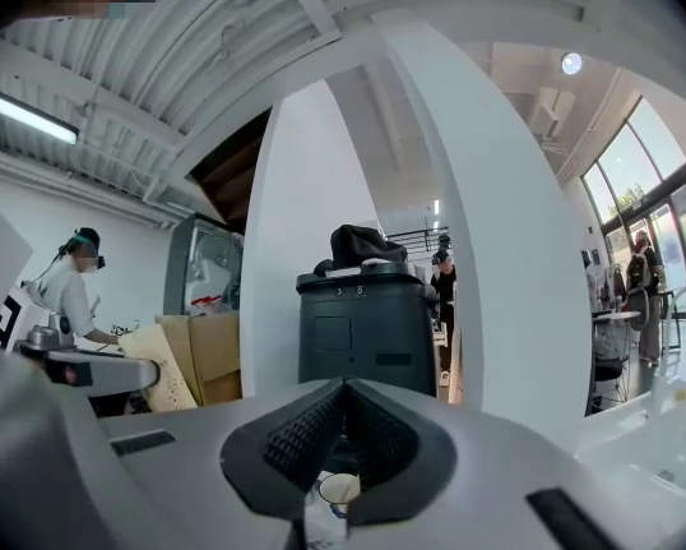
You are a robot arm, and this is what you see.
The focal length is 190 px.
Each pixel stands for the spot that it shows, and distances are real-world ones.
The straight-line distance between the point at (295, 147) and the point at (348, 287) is 109.5 cm.
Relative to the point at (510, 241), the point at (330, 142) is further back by 155.8 cm.
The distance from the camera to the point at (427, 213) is 612.4 cm.
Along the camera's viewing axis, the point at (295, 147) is 117.5 cm out.
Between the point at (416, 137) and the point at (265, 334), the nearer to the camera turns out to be the point at (265, 334).
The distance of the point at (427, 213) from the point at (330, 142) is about 531.5 cm.
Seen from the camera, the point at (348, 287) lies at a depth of 70.4 cm.
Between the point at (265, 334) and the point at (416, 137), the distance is 606.2 cm.
